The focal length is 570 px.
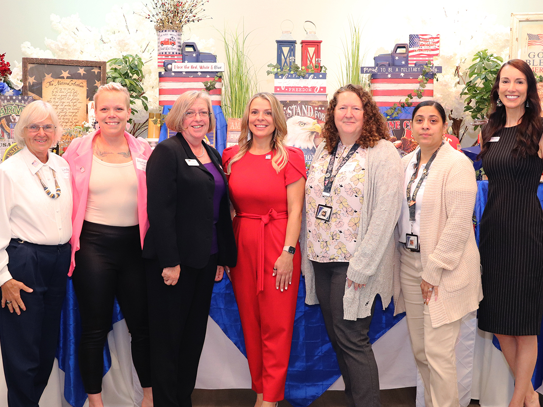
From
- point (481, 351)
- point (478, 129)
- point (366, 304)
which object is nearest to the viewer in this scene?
point (366, 304)

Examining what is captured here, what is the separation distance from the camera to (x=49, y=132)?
101 inches

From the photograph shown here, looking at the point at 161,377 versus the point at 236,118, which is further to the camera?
the point at 236,118

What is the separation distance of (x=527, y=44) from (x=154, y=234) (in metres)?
2.72

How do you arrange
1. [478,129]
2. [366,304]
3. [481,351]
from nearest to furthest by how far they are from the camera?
[366,304] → [481,351] → [478,129]

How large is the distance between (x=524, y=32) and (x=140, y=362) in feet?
10.1

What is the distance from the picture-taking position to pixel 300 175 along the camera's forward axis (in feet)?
8.81

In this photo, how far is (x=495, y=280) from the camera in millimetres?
2636

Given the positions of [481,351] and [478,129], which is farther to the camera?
[478,129]

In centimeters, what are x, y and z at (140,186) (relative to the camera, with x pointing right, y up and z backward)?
(-62, 8, -267)

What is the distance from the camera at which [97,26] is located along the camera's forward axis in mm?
4439

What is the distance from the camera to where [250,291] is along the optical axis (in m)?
2.76

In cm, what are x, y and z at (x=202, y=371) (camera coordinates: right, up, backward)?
(-38, -92, -312)

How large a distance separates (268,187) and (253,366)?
2.98 feet

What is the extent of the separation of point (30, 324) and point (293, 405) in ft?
4.54

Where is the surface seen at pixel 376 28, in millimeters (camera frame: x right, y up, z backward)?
(817, 1359, -4393)

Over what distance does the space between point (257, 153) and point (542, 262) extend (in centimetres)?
140

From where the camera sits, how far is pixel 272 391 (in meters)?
2.77

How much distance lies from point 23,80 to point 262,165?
1641mm

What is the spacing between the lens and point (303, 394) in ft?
9.85

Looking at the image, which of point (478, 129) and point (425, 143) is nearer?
point (425, 143)

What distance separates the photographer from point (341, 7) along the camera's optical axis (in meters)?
4.37

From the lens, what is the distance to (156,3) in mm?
4102
